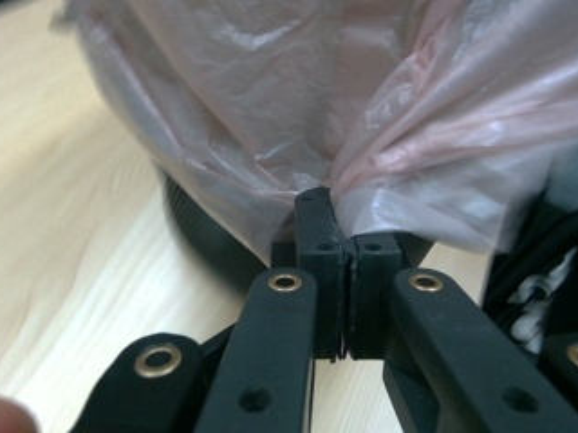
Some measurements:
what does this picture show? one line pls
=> A black robotic gripper at the edge of a translucent pinkish plastic bag draped over a dark container on a pale wood-look surface.
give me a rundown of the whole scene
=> A black gripper with brass-coloured rings at its joints is closed at the edge of a crinkled, translucent pinkish plastic bag. The bag hangs over a dark container on a light wood-grain surface. There are dark items with something white at the right, and a blurry fingertip at the lower left.
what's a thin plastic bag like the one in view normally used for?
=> Lining a bin or holding items
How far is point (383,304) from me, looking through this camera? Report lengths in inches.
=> 3.3 inches
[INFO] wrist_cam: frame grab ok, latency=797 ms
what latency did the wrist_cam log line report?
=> It reported a latency of 797 ms.
